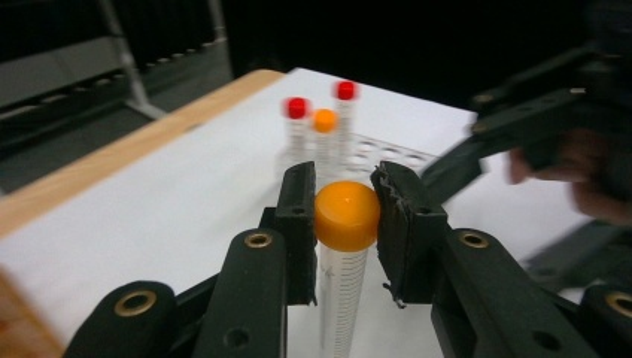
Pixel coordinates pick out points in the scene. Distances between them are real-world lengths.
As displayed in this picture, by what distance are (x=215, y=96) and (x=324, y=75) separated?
0.207 metres

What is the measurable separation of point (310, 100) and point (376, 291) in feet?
1.161

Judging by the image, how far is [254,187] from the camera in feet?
1.238

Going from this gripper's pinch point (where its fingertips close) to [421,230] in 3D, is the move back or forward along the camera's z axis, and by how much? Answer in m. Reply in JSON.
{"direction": "back", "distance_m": 0.043}

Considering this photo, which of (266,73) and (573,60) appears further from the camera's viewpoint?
(266,73)

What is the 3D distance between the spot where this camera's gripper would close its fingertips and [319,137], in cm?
16.2

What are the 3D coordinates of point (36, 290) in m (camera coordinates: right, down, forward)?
(-0.239, 0.094, 0.274)

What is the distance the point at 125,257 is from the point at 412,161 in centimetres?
28.2

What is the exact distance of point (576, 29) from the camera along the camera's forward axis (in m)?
0.702

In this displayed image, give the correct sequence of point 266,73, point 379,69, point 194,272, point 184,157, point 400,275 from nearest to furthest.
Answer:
1. point 400,275
2. point 194,272
3. point 184,157
4. point 266,73
5. point 379,69

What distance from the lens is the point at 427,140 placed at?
0.452 metres

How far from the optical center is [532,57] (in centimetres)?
77.1

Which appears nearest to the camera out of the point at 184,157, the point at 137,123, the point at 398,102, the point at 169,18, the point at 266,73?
the point at 184,157

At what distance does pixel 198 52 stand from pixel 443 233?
2.709 meters

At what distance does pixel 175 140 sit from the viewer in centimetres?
44.8

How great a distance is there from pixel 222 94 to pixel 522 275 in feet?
1.979

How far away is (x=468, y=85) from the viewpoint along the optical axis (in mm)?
887

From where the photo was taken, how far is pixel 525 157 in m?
0.174

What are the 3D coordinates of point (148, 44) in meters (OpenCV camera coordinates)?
(-1.097, -0.887, 2.103)

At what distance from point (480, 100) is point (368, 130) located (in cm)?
29.7

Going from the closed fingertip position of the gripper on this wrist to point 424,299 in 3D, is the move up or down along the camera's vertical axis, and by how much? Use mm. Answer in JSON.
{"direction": "down", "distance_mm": 21}

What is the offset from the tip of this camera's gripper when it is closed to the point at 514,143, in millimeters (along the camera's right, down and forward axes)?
(93, -26, 52)

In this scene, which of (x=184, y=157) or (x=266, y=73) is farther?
(x=266, y=73)

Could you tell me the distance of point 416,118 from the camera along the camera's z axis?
49.6 cm

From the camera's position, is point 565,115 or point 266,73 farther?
point 266,73

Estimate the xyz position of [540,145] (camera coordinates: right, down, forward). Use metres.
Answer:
(0.118, -0.018, 0.170)

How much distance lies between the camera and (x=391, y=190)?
0.083 metres
